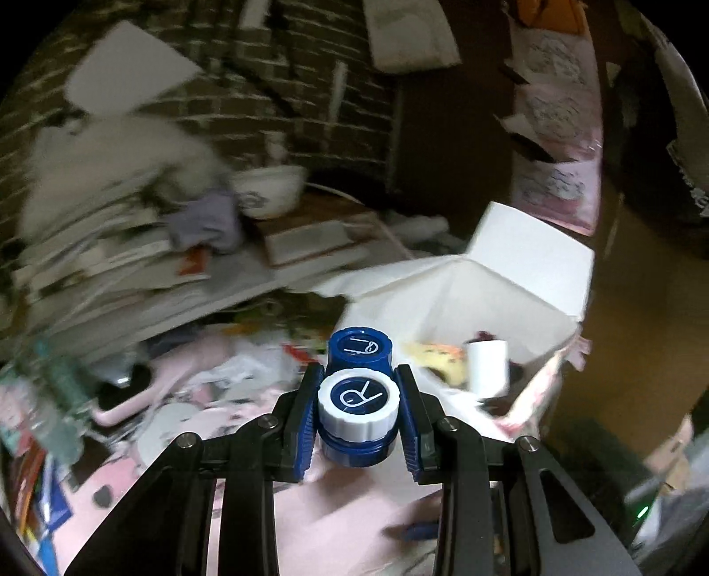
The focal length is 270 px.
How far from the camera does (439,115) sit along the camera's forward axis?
548 millimetres

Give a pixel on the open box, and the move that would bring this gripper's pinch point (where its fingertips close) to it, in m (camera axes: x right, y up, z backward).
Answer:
(523, 284), offset (0.167, 0.053, -0.101)

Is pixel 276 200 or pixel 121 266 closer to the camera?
pixel 121 266

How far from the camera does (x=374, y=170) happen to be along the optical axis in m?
0.741

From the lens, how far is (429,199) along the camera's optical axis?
0.662m

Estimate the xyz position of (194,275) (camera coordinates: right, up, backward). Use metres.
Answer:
(-0.179, 0.030, -0.267)

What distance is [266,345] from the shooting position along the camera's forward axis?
32.6 centimetres

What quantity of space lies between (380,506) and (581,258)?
0.292 metres

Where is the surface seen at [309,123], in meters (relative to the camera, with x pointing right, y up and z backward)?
(-0.109, 0.436, -0.557)

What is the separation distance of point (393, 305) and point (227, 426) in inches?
7.97

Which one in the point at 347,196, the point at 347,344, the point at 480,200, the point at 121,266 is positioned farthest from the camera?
the point at 480,200

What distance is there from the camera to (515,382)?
24.9cm

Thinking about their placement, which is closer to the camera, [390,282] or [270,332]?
[390,282]

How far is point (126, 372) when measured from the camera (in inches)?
7.78

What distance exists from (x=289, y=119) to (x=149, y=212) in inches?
16.54

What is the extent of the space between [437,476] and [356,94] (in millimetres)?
796

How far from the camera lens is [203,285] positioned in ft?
0.891

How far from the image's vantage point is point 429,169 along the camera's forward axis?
0.634 m
